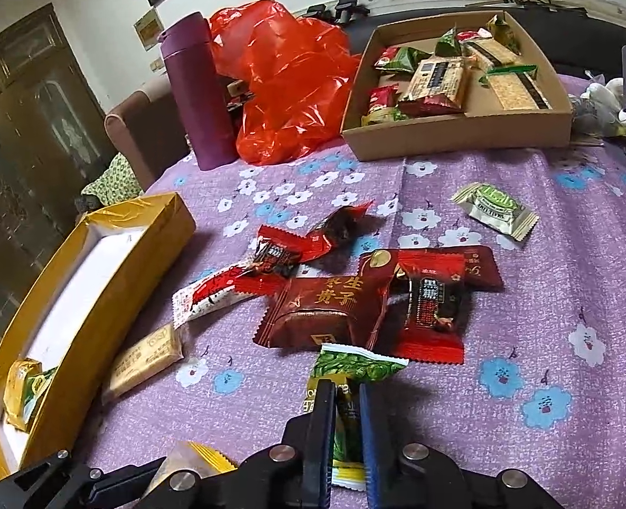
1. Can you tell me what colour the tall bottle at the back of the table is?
The tall bottle is purple.
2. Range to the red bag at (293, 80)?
32.8 cm
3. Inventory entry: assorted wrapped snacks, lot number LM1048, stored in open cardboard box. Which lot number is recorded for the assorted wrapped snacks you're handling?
LM1048
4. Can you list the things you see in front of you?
Snack packets, two boxes, a bottle, a plastic bag, a tablecloth
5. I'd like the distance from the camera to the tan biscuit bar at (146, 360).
19.8 cm
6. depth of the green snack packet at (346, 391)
11.7 cm
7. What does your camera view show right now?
Your gripper is over a table with a flowered cloth, where wrapped snacks lie between two open boxes, with a bottle and a plastic bag behind them.
